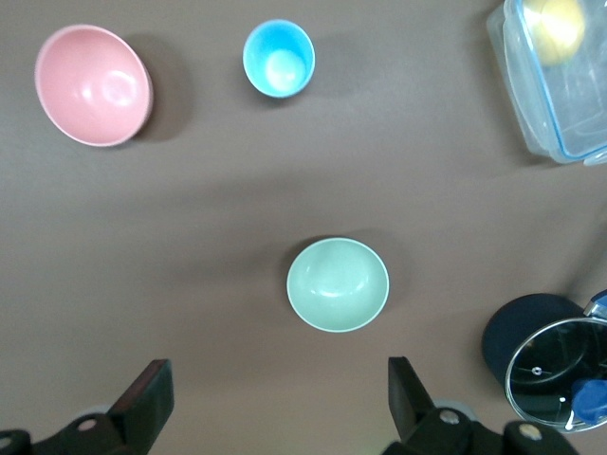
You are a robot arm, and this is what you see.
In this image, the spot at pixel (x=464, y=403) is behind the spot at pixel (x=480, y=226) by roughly 78 mm.
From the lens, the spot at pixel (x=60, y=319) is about 572 mm away.
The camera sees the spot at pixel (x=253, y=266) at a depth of 537 mm.
